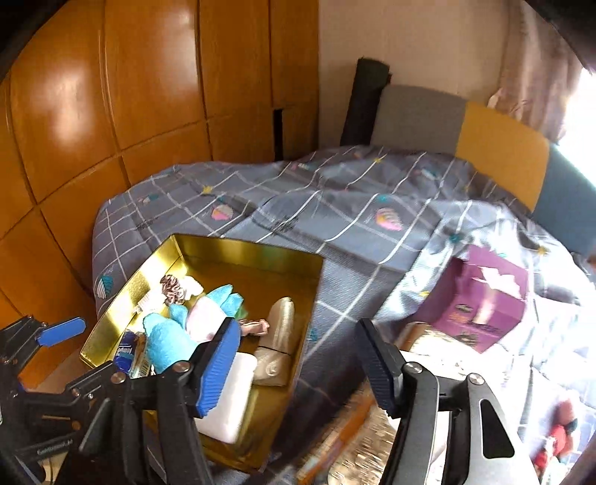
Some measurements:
Query: Compare the spot at [121, 321] with the spot at [269, 73]: which one is closer to the camera?
Result: The spot at [121, 321].
Query: What distance is the spot at [148, 214] from the camera at in metres?
Result: 0.53 meters.
Query: Please identify which of the spot at [350, 176] and the spot at [337, 76] is nearest the camera.
Result: The spot at [350, 176].
Query: Give me the depth of the spot at [368, 184]. Answer in metres.
Result: 0.55 meters.
Query: Guess how far the spot at [215, 312] is from the lens. Answer in metres.
Result: 0.27 meters.
